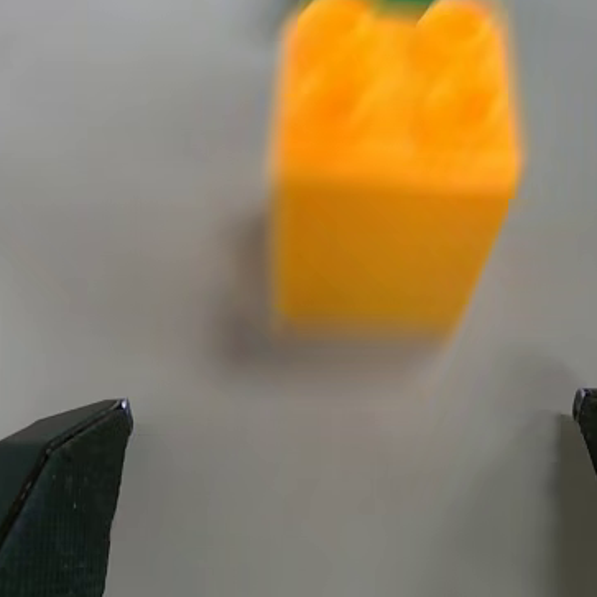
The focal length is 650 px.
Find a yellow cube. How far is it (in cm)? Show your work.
Position in the image: (395, 161)
Opposite edges: (272, 163), (520, 163)
Apparent size = 520 − 272 = 248 px
Real size ≈ 3.4 cm
Distance = focal length × real size ÷ apparent size = 650 × 3.4 ÷ 248 = 8.9 cm
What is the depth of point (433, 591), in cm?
9.6
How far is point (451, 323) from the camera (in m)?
0.114
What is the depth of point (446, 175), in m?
0.086
